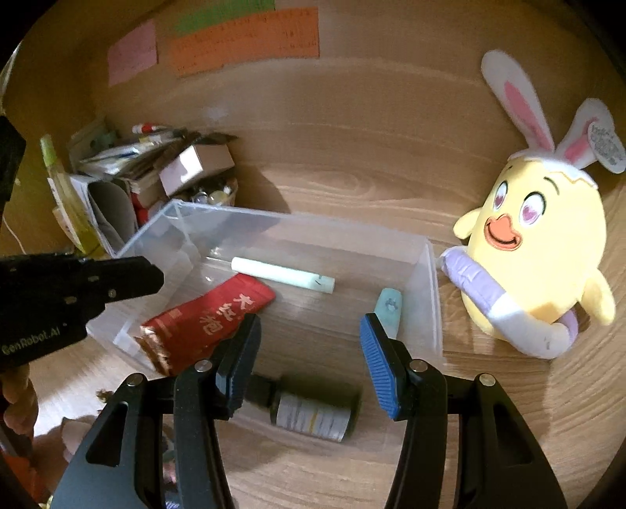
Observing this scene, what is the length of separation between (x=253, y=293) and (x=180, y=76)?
30.5 cm

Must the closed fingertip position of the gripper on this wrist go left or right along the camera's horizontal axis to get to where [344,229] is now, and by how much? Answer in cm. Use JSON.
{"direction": "right", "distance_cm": 2.8}

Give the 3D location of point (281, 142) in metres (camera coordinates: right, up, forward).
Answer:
(-0.033, 0.142, 0.266)

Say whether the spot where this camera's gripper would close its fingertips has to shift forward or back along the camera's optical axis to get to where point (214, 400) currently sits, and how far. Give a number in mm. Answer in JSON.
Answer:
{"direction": "back", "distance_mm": 64}

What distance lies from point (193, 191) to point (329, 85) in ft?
0.662

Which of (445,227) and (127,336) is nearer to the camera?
(127,336)

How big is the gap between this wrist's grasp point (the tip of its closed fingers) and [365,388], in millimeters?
86

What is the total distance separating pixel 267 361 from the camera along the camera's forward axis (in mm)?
185

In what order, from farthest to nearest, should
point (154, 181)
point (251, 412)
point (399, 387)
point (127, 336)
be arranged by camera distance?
point (154, 181), point (127, 336), point (251, 412), point (399, 387)

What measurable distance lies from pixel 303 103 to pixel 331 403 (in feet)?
0.908

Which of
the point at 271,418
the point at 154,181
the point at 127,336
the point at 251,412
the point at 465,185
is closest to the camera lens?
the point at 271,418

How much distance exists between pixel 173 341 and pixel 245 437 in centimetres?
9.3

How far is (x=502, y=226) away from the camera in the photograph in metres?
0.147

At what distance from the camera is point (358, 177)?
0.268 m

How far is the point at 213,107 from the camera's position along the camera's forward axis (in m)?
0.251

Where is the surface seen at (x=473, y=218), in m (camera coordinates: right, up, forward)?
(0.189, 0.048, 0.229)

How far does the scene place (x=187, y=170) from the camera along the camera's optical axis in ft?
0.785

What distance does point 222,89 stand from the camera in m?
0.230

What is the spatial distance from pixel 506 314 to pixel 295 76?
0.290m

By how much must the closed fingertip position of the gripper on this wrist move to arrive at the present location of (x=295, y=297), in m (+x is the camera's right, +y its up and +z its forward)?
(-0.013, 0.001, 0.102)

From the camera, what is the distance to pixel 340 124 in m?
0.232

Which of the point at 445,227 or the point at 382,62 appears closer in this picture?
the point at 382,62

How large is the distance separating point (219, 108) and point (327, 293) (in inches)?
10.33

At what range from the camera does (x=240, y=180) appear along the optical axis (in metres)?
0.316

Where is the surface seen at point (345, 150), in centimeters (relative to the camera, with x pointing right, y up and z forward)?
(4.1, 12.4, 25.1)

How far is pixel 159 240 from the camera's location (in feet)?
0.694

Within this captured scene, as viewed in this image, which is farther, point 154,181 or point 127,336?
point 154,181
